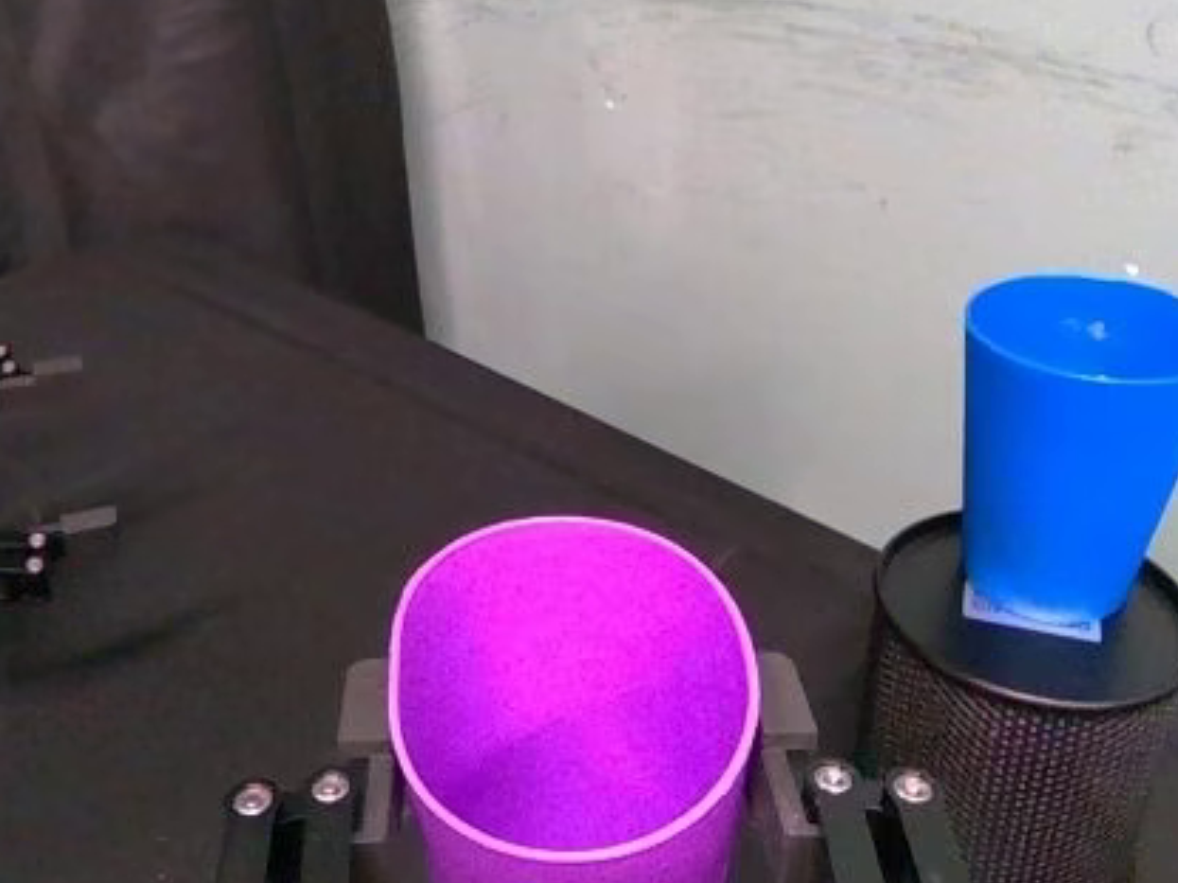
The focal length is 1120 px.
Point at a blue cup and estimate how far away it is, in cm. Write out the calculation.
Location: (1074, 339)
Edges: (1095, 620), (1100, 280)
Apparent span = sqrt((1100 - 1095)^2 + (620 - 280)^2) = 340 px
True span: about 9.4 cm
Distance = focal length * true span / apparent span = 1120 * 9.4 / 340 = 31.0 cm
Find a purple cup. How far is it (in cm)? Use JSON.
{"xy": [577, 694], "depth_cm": 17.2}
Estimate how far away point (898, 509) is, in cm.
81.2
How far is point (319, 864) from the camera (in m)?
0.129
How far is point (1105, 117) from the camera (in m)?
0.603
